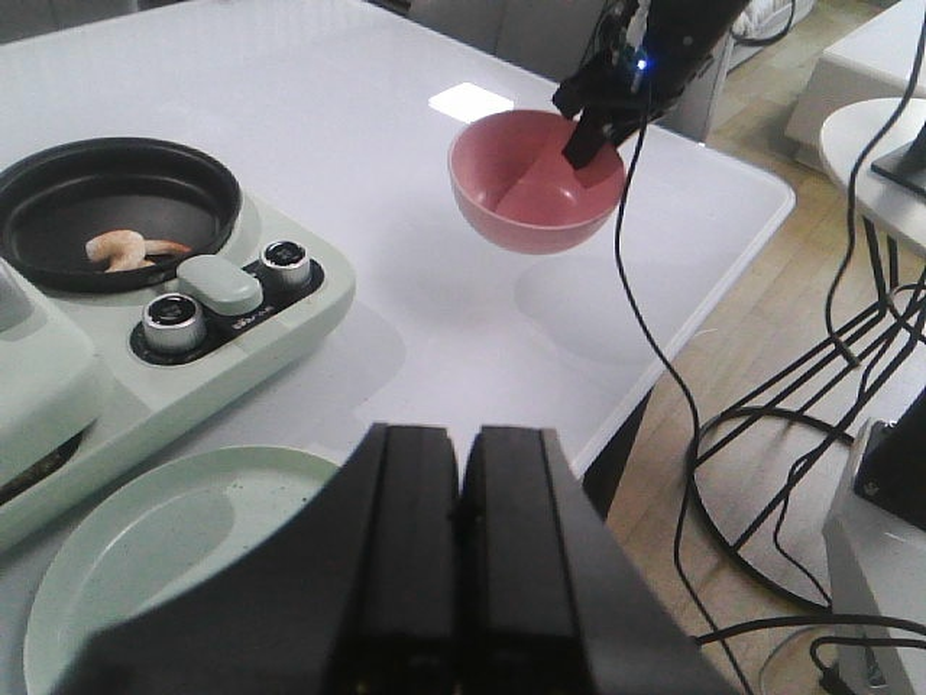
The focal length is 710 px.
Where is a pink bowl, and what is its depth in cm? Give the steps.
Pixel: (518, 191)
Edge pixels: (462, 133), (598, 227)
Span in pixels = sqrt((598 - 462)**2 + (227 - 133)**2) = 165 px
Physical span ~ 12.9 cm
Depth = focal length * physical span / span in pixels = 710 * 12.9 / 165 = 55.5 cm
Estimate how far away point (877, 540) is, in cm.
46.3
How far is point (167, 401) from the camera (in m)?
0.40
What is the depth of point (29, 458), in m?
0.34
